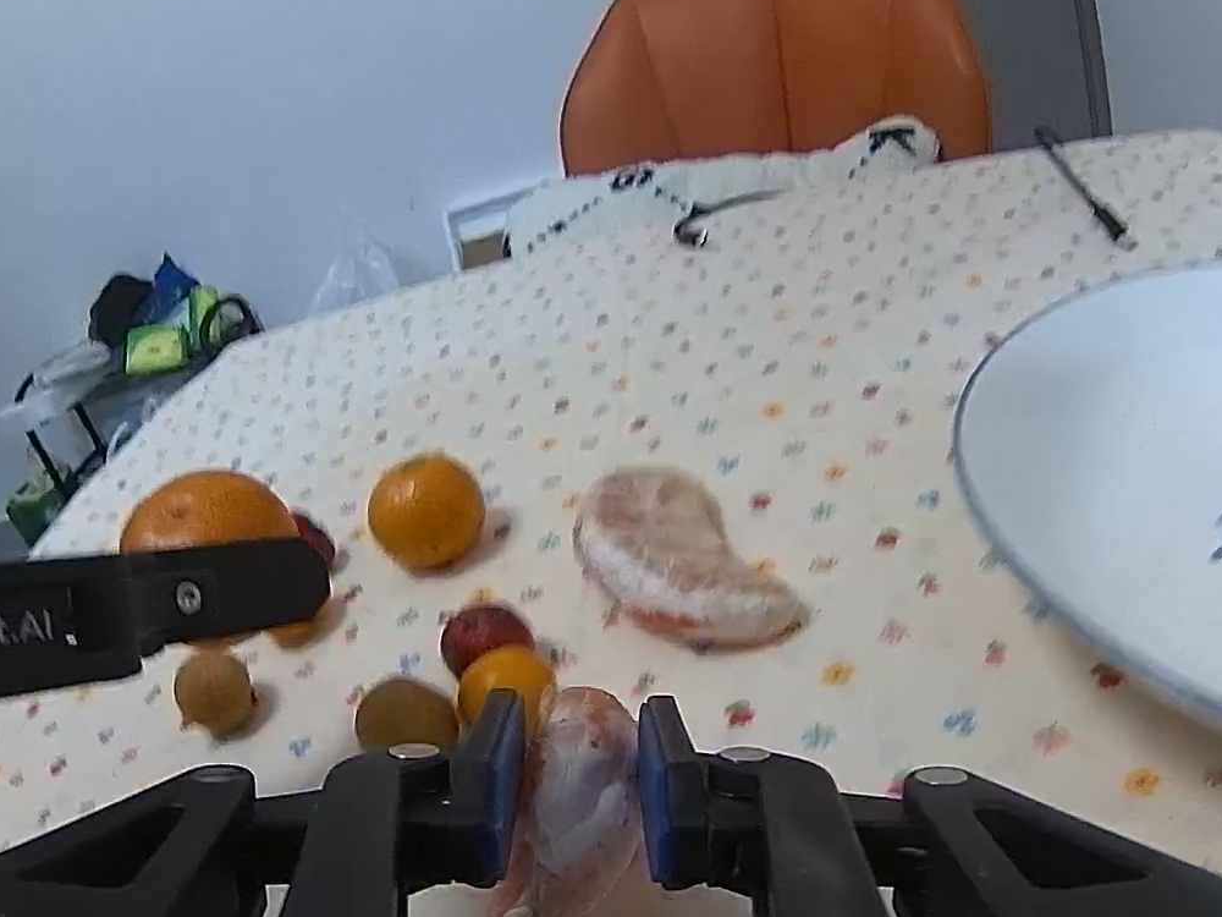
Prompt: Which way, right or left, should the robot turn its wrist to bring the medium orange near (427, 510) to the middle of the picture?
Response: left

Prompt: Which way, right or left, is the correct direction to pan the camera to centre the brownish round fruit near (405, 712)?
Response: left

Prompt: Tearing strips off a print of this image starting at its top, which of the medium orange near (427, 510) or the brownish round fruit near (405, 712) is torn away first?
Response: the medium orange

